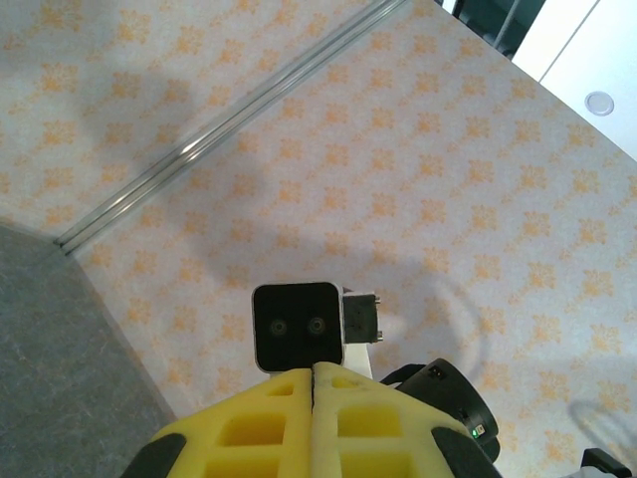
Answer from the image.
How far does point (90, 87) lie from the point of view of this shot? 570 mm.
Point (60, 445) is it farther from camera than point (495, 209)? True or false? False.
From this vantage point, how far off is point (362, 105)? 817 mm.
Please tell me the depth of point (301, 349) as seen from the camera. 177 mm.
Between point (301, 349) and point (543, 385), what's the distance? 648 mm.
